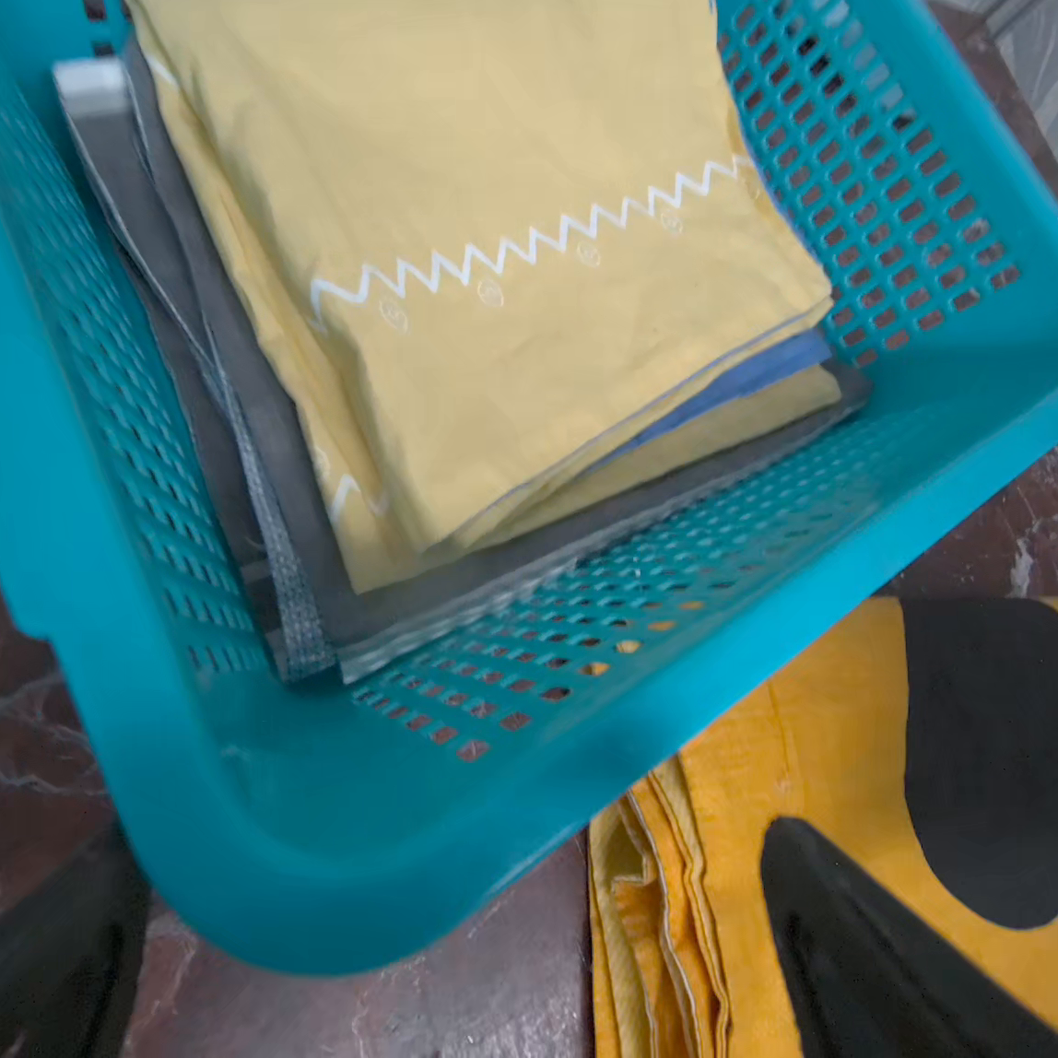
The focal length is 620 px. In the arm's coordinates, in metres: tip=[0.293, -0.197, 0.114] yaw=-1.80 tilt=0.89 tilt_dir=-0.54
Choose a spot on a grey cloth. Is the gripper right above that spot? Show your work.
Grey cloth: at (379, 622)
Where the gripper would land: (453, 851)
Gap right in the picture ~ 0.006 m (measured parallel to the ground, though from here the point appears left of the landing spot)
Gap up in the picture ~ 0.048 m
Picture right, in the arm's axes = (cos(yaw), sin(yaw)) = (cos(-1.80), sin(-1.80)) = (-0.227, -0.974)
Picture up, in the arm's axes = (-sin(yaw), cos(yaw)) = (0.974, -0.227)
Move = gap right * picture right + gap up * picture up = 0.006 * (-0.227, -0.974) + 0.048 * (0.974, -0.227) = (0.045, -0.017) m
Goal = tip + move = (0.293, -0.197) + (0.045, -0.017) = (0.338, -0.214) m
Distance to move = sqrt(0.045**2 + (-0.017)**2) = 0.048 m
Lined up (within 0.02 m)? 0.048 >= 0.02, so no
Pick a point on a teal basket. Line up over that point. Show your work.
Teal basket: at (545, 718)
Where the gripper would land: (453, 851)
Gap right in the picture ~ 0.021 m
Gap up in the picture ~ 0.019 m
Picture right, in the arm's axes = (cos(yaw), sin(yaw)) = (cos(-1.80), sin(-1.80)) = (-0.227, -0.974)
Picture up, in the arm's axes = (-sin(yaw), cos(yaw)) = (0.974, -0.227)
Move = gap right * picture right + gap up * picture up = 0.021 * (-0.227, -0.974) + 0.019 * (0.974, -0.227) = (0.014, -0.025) m
Goal = tip + move = (0.293, -0.197) + (0.014, -0.025) = (0.307, -0.222) m
Distance to move = sqrt(0.014**2 + (-0.025)**2) = 0.029 m
Already lined up (within 0.02 m)? 0.029 >= 0.02, so no
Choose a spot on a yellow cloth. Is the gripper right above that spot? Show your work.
Yellow cloth: at (508, 245)
Where the gripper would land: (453, 851)
Gap right in the picture ~ 0.041 m
Gap up in the picture ~ 0.167 m
Picture right, in the arm's axes = (cos(yaw), sin(yaw)) = (cos(-1.80), sin(-1.80)) = (-0.227, -0.974)
Picture up, in the arm's axes = (-sin(yaw), cos(yaw)) = (0.974, -0.227)
Move = gap right * picture right + gap up * picture up = 0.041 * (-0.227, -0.974) + 0.167 * (0.974, -0.227) = (0.153, -0.078) m
Goal = tip + move = (0.293, -0.197) + (0.153, -0.078) = (0.446, -0.275) m
Distance to move = sqrt(0.153**2 + (-0.078)**2) = 0.172 m
Lined up (within 0.02 m)? 0.172 >= 0.02, so no
